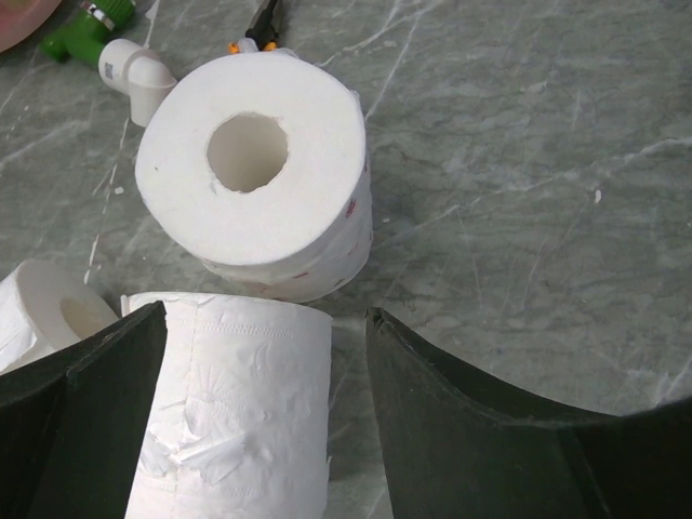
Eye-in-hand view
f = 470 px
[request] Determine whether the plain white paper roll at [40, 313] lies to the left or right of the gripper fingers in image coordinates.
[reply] left
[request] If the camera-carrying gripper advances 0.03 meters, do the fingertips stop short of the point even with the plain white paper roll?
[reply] yes
